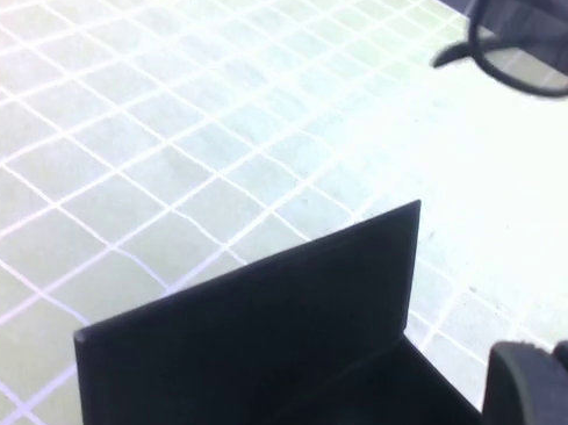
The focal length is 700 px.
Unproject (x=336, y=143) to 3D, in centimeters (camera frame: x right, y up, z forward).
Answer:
(3.7, 4.8, 49.5)

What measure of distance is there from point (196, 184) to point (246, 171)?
38 mm

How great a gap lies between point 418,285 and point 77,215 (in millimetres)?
197

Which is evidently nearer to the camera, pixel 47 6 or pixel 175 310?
pixel 175 310

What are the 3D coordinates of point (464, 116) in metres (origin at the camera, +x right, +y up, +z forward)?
(0.149, 0.079, 0.590)

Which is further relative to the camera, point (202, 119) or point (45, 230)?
point (202, 119)

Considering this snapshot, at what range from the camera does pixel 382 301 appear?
30.4 cm

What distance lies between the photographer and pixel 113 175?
0.394 metres

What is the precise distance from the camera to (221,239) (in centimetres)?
38.3

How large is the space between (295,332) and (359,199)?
0.644 feet

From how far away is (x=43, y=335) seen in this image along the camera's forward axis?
30.1 cm

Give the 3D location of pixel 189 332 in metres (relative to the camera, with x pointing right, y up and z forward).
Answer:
(-0.031, -0.040, 0.231)

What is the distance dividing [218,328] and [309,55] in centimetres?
38.1

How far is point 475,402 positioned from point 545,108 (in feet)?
1.239

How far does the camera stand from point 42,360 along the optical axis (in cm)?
29.2

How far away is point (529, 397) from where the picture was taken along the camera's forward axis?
0.289 ft

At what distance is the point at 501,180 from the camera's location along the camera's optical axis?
20.97 inches

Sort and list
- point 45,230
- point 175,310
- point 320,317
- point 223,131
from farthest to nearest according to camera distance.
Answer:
point 223,131 > point 45,230 > point 320,317 > point 175,310

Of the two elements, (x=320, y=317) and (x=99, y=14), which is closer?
(x=320, y=317)

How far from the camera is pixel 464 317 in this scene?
15.95 inches

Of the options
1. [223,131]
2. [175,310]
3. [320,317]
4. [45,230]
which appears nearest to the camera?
[175,310]

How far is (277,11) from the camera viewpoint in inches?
24.37

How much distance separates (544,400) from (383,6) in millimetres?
661
